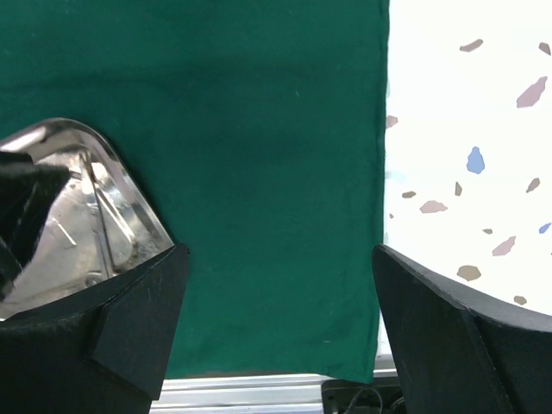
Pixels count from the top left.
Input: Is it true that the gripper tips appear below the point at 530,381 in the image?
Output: no
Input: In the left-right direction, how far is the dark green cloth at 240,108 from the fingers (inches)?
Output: left: 1.1 in
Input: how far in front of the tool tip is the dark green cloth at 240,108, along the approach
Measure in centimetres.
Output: 12.3 cm
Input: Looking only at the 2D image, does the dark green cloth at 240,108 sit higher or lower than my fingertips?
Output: higher
